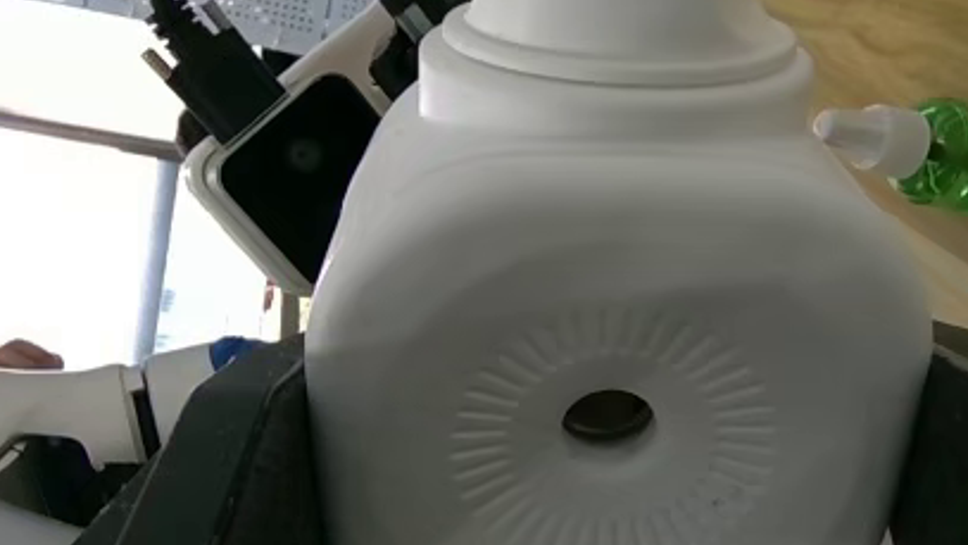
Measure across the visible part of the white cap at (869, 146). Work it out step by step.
True size ≈ 2.6 cm
Endpoints: (865, 169), (877, 106)
Size in pixels = sqrt((877 - 865)^2 + (169 - 106)^2) = 64 px
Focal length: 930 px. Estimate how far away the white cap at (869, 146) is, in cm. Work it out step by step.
Distance = focal length * true size / size in pixels = 930 * 2.6 / 64 = 37.8 cm
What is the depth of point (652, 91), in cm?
7.8
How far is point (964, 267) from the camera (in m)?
0.419
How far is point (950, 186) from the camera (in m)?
0.388
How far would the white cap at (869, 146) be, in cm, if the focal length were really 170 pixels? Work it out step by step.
Distance = focal length * true size / size in pixels = 170 * 2.6 / 64 = 6.9 cm
